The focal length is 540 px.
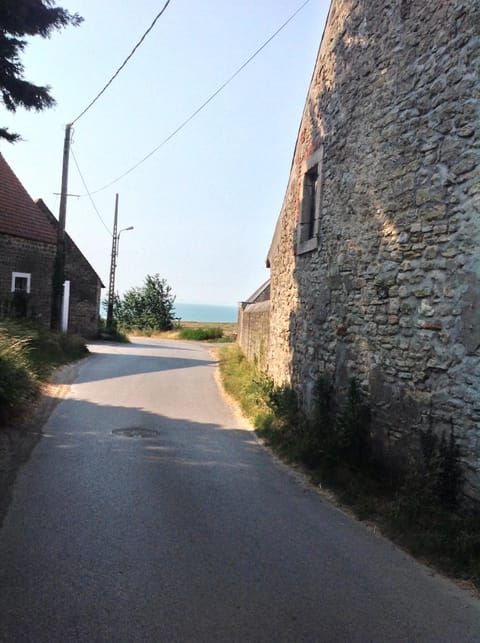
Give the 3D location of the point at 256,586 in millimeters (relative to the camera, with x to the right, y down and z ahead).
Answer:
(114, 1839, 3725)

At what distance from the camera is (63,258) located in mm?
19312

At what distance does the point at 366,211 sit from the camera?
693 centimetres

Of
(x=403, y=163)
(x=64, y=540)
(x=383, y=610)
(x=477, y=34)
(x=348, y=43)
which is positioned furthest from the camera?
(x=348, y=43)

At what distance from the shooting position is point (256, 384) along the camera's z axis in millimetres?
12172

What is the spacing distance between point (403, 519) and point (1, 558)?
3412 millimetres

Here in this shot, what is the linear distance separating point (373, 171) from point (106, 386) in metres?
8.16

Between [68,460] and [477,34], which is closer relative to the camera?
[477,34]

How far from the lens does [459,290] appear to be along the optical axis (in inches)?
207

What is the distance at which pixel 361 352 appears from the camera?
6953 millimetres

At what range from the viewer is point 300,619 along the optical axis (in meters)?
3.34

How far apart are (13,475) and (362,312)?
459 cm

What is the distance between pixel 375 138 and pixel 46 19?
521cm

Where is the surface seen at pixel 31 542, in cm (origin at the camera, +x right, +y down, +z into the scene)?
(-164, 174, 422)

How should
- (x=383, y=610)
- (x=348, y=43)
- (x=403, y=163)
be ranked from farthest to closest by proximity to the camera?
(x=348, y=43) > (x=403, y=163) > (x=383, y=610)

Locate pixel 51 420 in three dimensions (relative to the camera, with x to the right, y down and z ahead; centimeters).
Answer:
(-307, 161, 875)

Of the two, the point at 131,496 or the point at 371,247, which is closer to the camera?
the point at 131,496

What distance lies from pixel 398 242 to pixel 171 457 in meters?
3.88

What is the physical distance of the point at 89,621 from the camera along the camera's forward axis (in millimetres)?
3172

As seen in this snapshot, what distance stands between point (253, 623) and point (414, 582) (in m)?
1.43

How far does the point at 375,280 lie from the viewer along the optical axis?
665cm

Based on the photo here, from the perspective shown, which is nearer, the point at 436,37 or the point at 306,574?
the point at 306,574

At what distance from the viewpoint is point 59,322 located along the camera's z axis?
1934 centimetres
